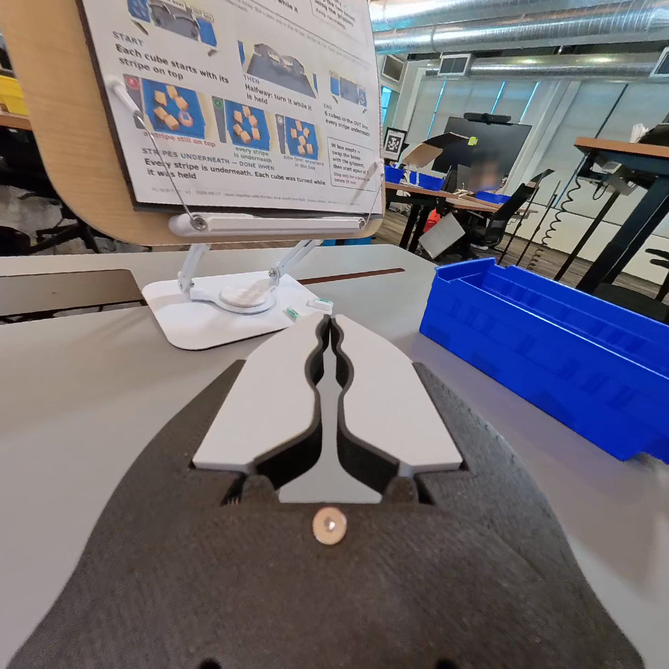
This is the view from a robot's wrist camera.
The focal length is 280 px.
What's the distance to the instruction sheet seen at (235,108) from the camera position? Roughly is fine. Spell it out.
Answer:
twenty-three centimetres
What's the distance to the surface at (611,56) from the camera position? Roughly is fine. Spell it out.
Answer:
four hundred eleven centimetres
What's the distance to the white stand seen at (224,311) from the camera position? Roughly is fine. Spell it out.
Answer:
thirty-seven centimetres
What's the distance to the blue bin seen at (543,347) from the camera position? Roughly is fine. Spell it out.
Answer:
thirty-one centimetres
